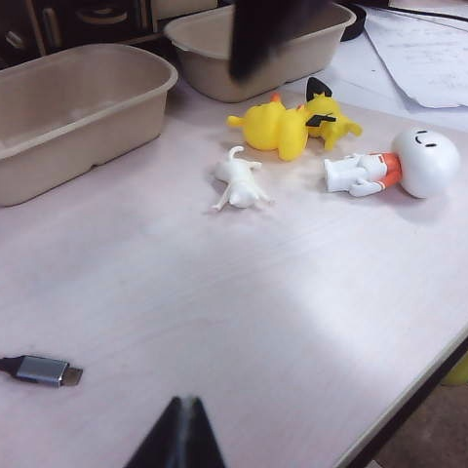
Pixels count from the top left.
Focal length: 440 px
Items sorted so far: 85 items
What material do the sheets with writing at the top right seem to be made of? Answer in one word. Paper
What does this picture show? A robot gripper's view of a pale tabletop with small toy figures, two beige containers, a cable connector and some papers.
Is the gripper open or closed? The gripper appears to be open, with its two dark jaws apart at the top and bottom of the view.
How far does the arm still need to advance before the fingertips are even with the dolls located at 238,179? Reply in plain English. Close to 8.9 inches.
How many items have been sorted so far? So far, 85 items have been sorted.
